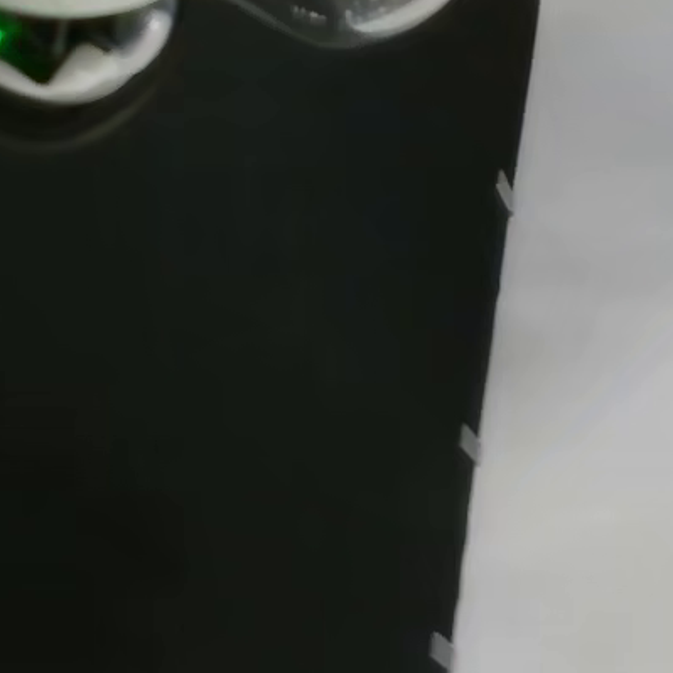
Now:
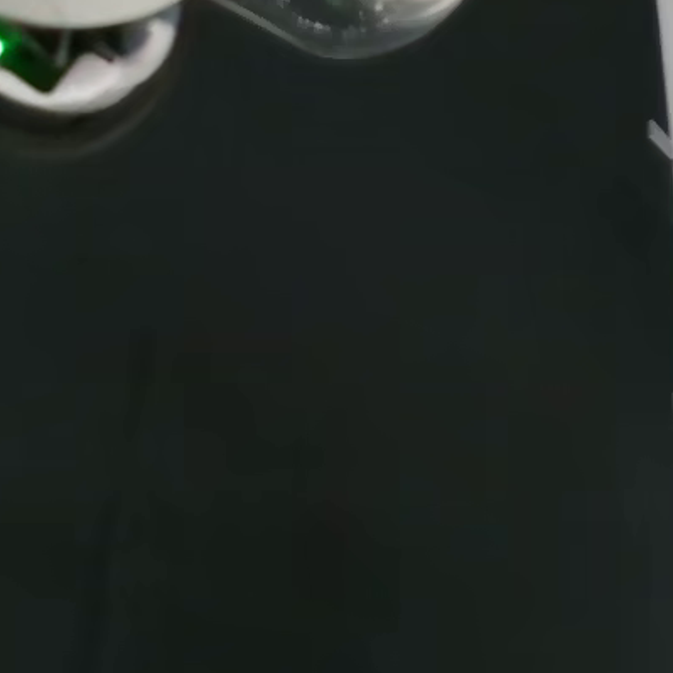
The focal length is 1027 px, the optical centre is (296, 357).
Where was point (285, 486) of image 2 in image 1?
[119, 454]
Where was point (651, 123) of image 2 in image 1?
[501, 173]
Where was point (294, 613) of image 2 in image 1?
[100, 577]
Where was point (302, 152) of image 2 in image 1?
[203, 129]
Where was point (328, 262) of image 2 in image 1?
[203, 242]
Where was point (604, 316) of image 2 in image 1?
[422, 343]
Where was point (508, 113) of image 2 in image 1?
[387, 135]
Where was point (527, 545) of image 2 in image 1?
[312, 544]
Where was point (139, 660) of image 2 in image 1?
out of view
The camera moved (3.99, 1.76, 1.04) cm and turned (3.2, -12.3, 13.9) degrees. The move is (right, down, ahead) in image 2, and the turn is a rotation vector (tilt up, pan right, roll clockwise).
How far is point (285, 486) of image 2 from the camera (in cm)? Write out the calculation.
Match in image 1: (119, 454)
Lens distortion: small
With the camera's turn undone = (119, 454) rotated by (-3.2, 12.3, -13.9) degrees = (374, 524)
Disparity in x = 374 − 285 = 89 px
Pixels from centre = 374 − 296 = 78 px
Depth = (focal length × move right − pixels from centre × move ahead) ÷ disparity = (1027 × 3.99 − 78 × 1.04) ÷ 89 = (4097.73 − 81.12) ÷ 89 = 4016.61 ÷ 89 = 45.1 cm
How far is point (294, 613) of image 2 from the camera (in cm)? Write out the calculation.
Match in image 1: (100, 577)
Lens distortion: small
With the camera's turn undone = (100, 577) rotated by (-3.2, 12.3, -13.9) degrees = (385, 649)
Disparity in x = 385 − 294 = 91 px
Pixels from centre = 385 − 296 = 89 px
Depth = (focal length × move right − pixels from centre × move ahead) ÷ disparity = (1027 × 3.99 − 89 × 1.04) ÷ 91 = (4097.73 − 92.56) ÷ 91 = 4005.17 ÷ 91 = 44.0 cm
